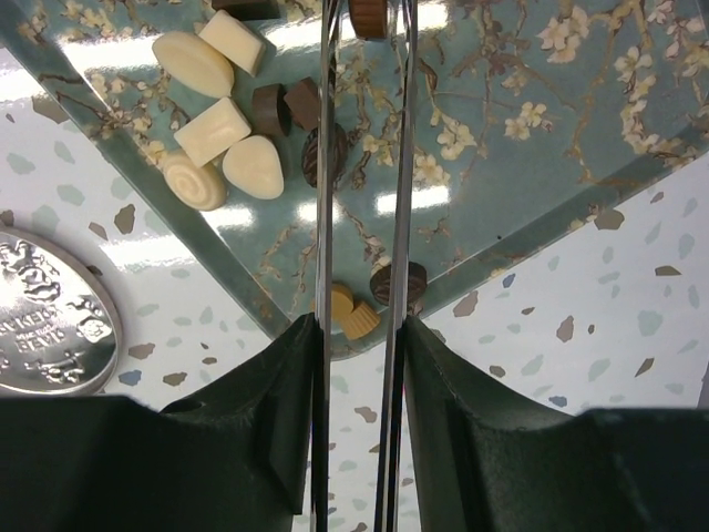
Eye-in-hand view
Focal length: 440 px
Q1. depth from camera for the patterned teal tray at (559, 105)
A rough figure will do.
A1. Measured from the camera, the patterned teal tray at (559, 105) is 24 cm away.

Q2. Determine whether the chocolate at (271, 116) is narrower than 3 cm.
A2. Yes.

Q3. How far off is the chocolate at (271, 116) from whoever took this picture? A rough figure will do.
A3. The estimated depth of the chocolate at (271, 116) from the camera is 21 cm.

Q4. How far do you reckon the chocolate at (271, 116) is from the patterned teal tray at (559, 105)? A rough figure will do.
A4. The distance from the chocolate at (271, 116) to the patterned teal tray at (559, 105) is 16 cm.

